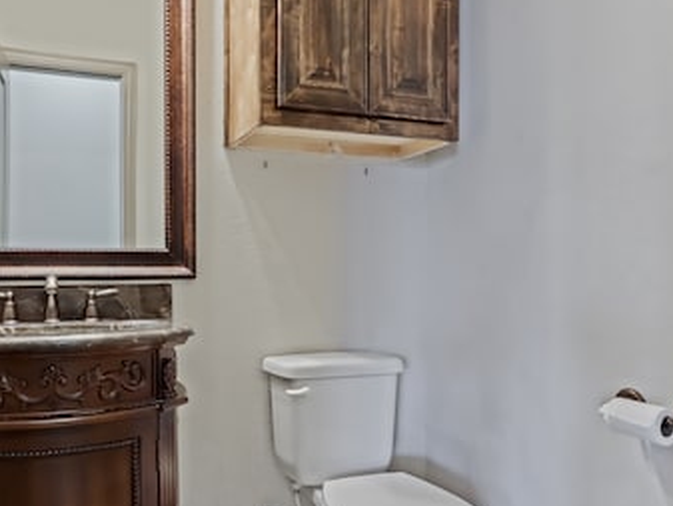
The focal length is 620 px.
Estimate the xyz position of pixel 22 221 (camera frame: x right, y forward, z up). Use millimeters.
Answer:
(-892, 1671, 91)

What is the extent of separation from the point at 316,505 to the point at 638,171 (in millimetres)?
1232

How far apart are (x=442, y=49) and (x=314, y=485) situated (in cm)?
139

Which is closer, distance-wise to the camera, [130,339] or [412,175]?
[130,339]

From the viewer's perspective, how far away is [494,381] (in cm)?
194

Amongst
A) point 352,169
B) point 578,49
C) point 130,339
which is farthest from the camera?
point 352,169

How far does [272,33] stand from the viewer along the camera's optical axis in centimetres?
174

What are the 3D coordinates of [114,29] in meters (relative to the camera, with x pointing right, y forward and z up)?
(-0.67, 1.82, 0.67)

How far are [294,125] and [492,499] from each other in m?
1.25

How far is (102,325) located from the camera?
1.63 metres

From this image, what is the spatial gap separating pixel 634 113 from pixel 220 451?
1.45 meters

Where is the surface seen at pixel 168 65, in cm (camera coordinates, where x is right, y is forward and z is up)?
(-52, 187, 57)

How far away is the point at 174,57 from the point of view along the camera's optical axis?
6.14 feet

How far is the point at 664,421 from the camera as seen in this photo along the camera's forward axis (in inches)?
55.4

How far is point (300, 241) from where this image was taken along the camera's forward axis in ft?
6.73

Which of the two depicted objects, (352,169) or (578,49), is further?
(352,169)

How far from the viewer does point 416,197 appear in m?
2.23

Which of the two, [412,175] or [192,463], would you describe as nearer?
[192,463]

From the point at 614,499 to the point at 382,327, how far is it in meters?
0.84

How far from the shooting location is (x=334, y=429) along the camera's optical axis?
1.90 meters

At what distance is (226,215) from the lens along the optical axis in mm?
1943

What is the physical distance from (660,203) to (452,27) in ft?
2.82

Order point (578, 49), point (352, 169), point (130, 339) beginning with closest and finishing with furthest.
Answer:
point (130, 339) < point (578, 49) < point (352, 169)
